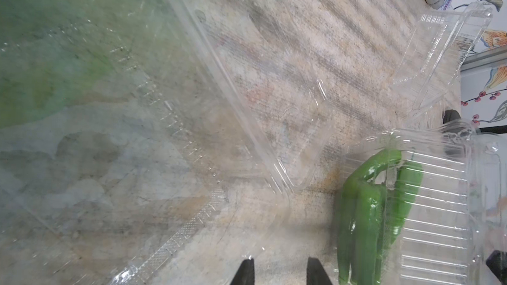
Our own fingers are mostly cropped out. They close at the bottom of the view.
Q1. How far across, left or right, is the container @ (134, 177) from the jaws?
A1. Left 9.4 cm

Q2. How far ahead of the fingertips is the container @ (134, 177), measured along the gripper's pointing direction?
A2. About 5.1 cm

